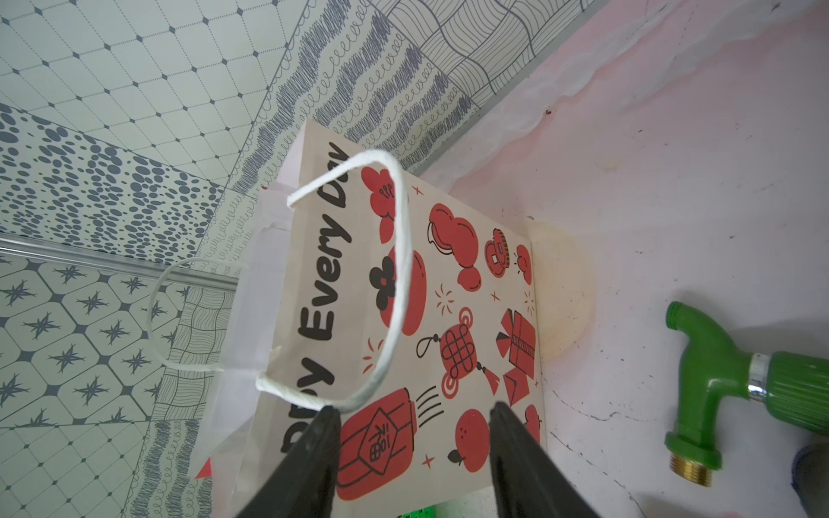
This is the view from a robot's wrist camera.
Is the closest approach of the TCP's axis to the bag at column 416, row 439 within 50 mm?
no
